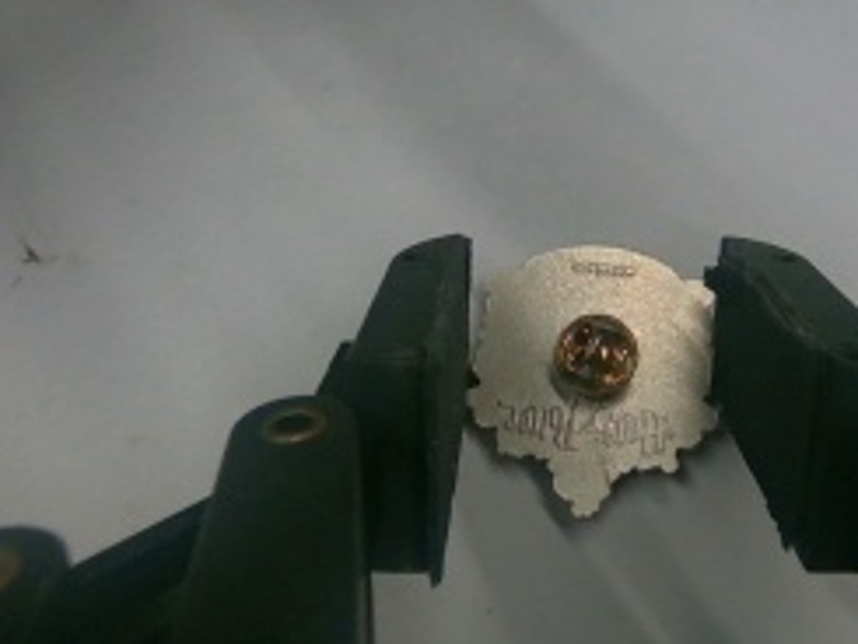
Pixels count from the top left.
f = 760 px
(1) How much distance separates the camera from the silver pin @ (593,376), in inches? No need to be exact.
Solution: That's 4 in.
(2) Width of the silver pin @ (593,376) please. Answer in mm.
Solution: About 28 mm across.
